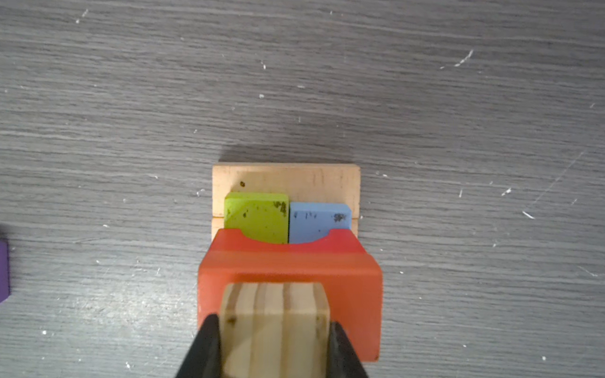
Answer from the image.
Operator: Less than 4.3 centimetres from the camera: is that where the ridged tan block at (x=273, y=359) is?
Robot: nope
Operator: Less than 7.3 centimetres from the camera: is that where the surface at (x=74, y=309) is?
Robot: nope
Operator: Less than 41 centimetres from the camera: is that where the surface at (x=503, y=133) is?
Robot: yep
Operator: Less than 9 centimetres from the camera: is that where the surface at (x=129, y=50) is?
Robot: nope
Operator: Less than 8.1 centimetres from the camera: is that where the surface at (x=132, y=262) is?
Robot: nope
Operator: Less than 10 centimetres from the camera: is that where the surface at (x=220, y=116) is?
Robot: nope
